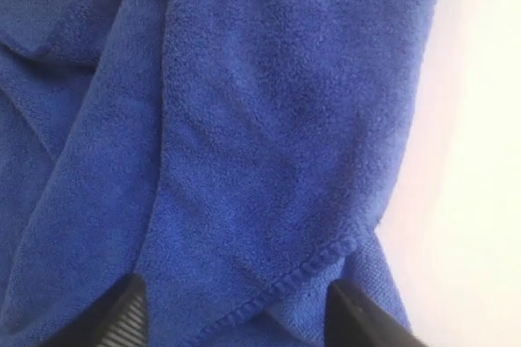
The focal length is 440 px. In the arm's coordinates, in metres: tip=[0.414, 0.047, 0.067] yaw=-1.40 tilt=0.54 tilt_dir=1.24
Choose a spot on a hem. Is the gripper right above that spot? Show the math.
Hem: pixel (308, 271)
Spot straight below the gripper: (287, 274)
Error right in the image ≈ 0.008 m
Error up in the image ≈ 0.003 m
Image right, in the arm's axes = (cos(yaw), sin(yaw)) = (cos(-1.40), sin(-1.40)) = (0.170, -0.985)
Image up, in the arm's axes = (-sin(yaw), cos(yaw)) = (0.985, 0.170)
Move = error right × image right + error up × image up = 0.008 × (0.170, -0.985) + 0.003 × (0.985, 0.170) = (0.004, -0.007) m
Goal = tip + move = (0.414, 0.047) + (0.004, -0.007) = (0.418, 0.040) m
Length of the move = √(0.004² + (-0.007)²) = 0.008 m
Lined up (within 0.02 m)? 0.008 < 0.02, so yes
